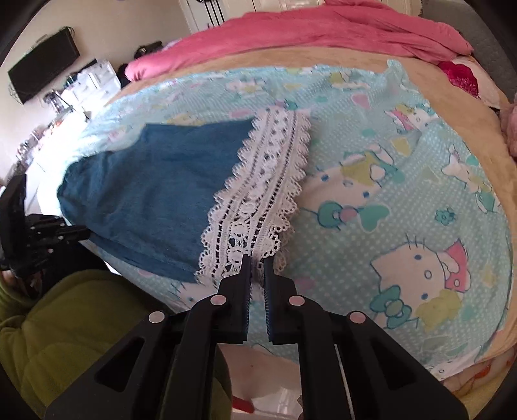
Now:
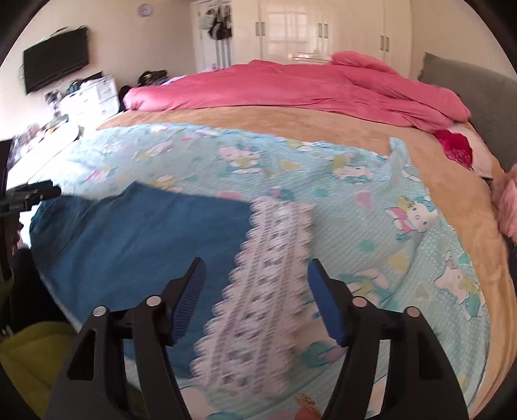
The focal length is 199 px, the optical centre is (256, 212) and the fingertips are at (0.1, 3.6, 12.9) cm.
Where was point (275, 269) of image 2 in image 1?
[275, 159]
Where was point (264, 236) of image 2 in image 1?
[265, 135]
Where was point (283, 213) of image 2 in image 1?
[283, 115]
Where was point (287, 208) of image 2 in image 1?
[286, 111]
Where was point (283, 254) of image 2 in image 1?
[283, 146]
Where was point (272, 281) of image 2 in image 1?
[273, 169]
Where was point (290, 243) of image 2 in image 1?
[290, 137]
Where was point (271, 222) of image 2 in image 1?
[271, 123]
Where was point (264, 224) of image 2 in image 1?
[265, 126]
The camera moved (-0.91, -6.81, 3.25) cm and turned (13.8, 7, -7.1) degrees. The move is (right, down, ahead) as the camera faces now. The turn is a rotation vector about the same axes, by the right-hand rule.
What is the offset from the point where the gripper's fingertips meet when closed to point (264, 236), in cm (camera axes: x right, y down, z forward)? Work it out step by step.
In image 1: (265, 135)
Lens distortion: too large to triangulate
Estimated depth ≈ 20.6 cm
Right of the camera = (x − centre x) × depth / focal length = (264 − 256) × 20.6 / 199 = 0.8 cm
Down from the camera = (y − centre y) × depth / focal length = (236 − 212) × 20.6 / 199 = 2.5 cm
Offset = (right, down, depth) − fingertips = (0.8, 2.5, 20.6) − (0.1, 3.6, 12.9) = (0.7, -1.1, 7.7) cm
Would closing now pinch that exact spot? no
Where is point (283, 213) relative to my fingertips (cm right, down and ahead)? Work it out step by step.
In image 1: (283, 115)
Lens distortion: too large to triangulate
Estimated depth ≈ 21.8 cm
Right of the camera = (x − centre x) × depth / focal length = (283 − 256) × 21.8 / 199 = 3.0 cm
Down from the camera = (y − centre y) × depth / focal length = (213 − 212) × 21.8 / 199 = 0.1 cm
Offset = (right, down, depth) − fingertips = (3.0, 0.1, 21.8) − (0.1, 3.6, 12.9) = (2.9, -3.5, 8.9) cm
Would closing now pinch that exact spot? no
